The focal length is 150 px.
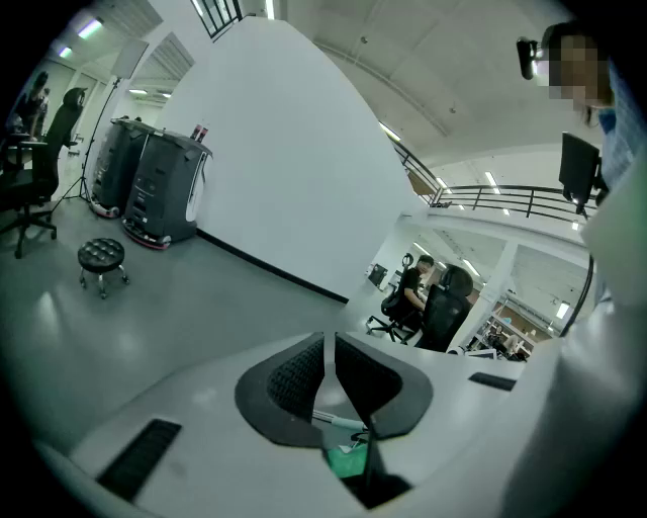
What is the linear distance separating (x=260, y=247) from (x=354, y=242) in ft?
4.14

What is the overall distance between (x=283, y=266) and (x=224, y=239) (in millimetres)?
852

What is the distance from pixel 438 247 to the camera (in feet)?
16.06

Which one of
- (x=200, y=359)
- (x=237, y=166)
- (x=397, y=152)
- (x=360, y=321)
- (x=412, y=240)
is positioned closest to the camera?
(x=200, y=359)

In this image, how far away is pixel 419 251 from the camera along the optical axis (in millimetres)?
5658

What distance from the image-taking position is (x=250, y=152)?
4.740 feet

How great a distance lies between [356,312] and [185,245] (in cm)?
252.3

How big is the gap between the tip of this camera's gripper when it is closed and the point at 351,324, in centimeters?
202.5

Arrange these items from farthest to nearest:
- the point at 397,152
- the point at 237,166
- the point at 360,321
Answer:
the point at 397,152
the point at 360,321
the point at 237,166

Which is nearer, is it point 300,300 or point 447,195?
point 300,300

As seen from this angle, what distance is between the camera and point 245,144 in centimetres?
139.5

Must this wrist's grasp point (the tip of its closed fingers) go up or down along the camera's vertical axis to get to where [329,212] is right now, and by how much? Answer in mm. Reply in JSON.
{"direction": "up", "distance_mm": 637}

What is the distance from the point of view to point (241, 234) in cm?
176.8

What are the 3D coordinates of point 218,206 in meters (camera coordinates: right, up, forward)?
(-1.315, 0.639, 1.595)

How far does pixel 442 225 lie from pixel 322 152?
351.1cm

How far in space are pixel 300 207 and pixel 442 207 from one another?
391.2 cm

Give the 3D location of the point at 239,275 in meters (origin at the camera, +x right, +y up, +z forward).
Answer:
(-0.962, -0.184, 1.548)

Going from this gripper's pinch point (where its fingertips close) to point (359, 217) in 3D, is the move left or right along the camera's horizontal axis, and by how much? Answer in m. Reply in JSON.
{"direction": "right", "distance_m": 0.435}

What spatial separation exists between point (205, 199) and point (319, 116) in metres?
1.71

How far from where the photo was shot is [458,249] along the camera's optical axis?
13.753 ft

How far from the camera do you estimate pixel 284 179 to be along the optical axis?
1640 mm

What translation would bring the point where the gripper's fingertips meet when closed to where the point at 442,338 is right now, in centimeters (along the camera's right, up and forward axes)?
(73.7, -45.8, 66.9)

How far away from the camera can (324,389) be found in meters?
0.85

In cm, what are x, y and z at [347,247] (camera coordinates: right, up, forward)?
(29.1, 16.2, 210.6)

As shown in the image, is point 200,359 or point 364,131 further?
point 364,131

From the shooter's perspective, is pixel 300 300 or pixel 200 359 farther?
pixel 300 300

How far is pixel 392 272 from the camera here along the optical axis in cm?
561.1
